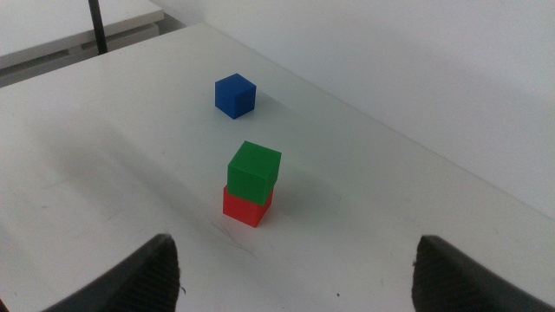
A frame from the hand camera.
Query: How far should you strafe to line up with the green cube seen at (253, 167)?
Result: Left by 34mm.
Query: Which way is the red cube seen at (241, 209), left or right of the gripper jaws?
Result: Left.
Query: fingertips to the red cube seen at (241, 209), forward component along the gripper's axis only?
Result: 353mm.
Query: Report the distance the green cube seen at (253, 167) lies ahead of the fingertips along the gripper's heading.
Result: 330mm.
